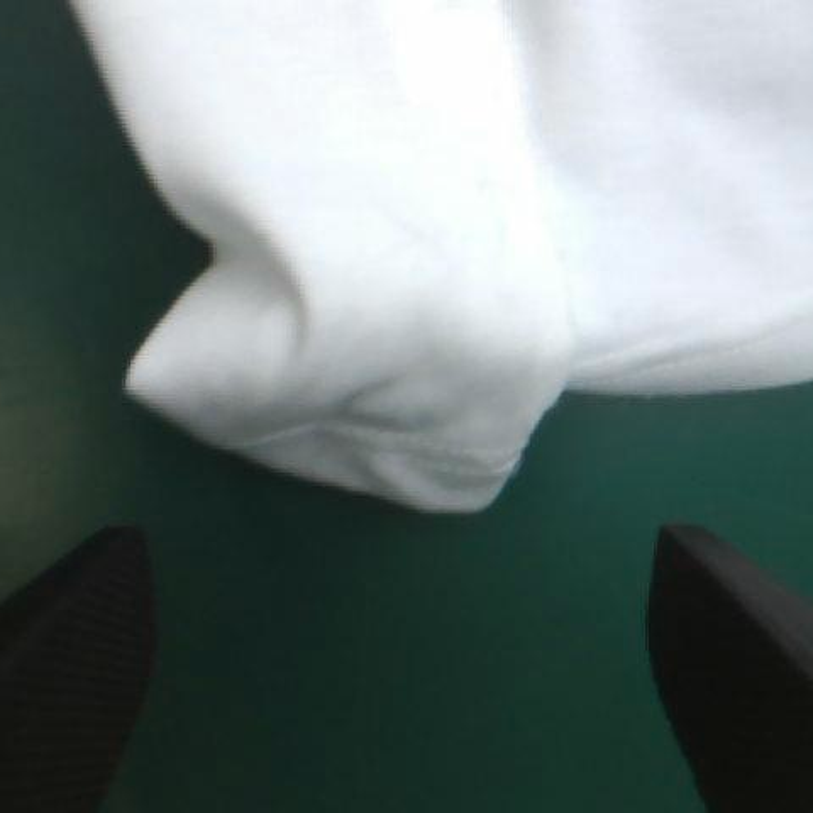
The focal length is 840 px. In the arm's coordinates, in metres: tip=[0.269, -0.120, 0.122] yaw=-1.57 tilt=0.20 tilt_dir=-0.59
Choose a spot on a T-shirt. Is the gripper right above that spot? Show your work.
T-shirt: pixel (735, 244)
Spot straight below the gripper: (383, 488)
Offset right in the picture ≈ 0.070 m
Offset up in the picture ≈ 0.044 m
Picture right, in the arm's axes = (cos(yaw), sin(yaw)) = (cos(-1.57), sin(-1.57)) = (0.001, -1.000)
Picture up, in the arm's axes = (-sin(yaw), cos(yaw)) = (1.000, 0.001)
Move = offset right × picture right + offset up × picture up = 0.070 × (0.001, -1.000) + 0.044 × (1.000, 0.001) = (0.044, -0.070) m
Goal = tip + move = (0.269, -0.120) + (0.044, -0.070) = (0.313, -0.190) m
Distance to move = √(0.044² + (-0.070)²) = 0.083 m
Lined up (within 0.02 m)? 0.083 ≥ 0.02, so no
